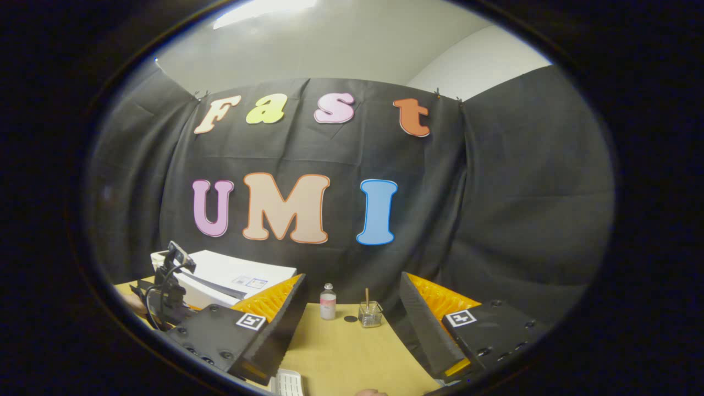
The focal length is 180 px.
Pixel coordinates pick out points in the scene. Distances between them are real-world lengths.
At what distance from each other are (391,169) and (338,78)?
69.8 centimetres

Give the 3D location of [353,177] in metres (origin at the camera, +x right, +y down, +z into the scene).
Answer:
(0.004, -0.114, 0.735)

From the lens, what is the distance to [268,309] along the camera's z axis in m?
0.08

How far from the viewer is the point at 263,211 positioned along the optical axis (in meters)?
0.68

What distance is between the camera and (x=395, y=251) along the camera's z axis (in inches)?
29.01

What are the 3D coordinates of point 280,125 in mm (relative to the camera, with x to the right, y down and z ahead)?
(-344, -415, 721)

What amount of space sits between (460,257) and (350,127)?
0.87m

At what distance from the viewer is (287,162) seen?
71.1 centimetres

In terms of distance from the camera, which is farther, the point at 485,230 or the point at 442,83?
the point at 442,83

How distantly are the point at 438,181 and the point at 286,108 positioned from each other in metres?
0.85

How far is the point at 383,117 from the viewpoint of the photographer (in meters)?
0.77

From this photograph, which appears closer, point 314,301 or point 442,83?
point 314,301

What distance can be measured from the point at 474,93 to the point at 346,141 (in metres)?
0.97

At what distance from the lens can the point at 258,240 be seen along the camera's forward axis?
0.67 meters

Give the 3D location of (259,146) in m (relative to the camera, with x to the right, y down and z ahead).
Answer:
(-0.433, -0.290, 0.700)

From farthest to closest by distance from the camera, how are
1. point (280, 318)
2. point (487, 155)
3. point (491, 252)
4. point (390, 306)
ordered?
point (390, 306)
point (487, 155)
point (491, 252)
point (280, 318)

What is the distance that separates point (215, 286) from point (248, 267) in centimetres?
19.9

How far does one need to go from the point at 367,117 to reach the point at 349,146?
0.20m

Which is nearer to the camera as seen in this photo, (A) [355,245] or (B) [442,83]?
(A) [355,245]

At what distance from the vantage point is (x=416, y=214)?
754mm

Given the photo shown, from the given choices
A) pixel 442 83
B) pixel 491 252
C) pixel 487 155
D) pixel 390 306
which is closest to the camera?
pixel 491 252

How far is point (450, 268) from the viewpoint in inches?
28.81

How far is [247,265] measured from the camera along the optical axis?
51.7 centimetres
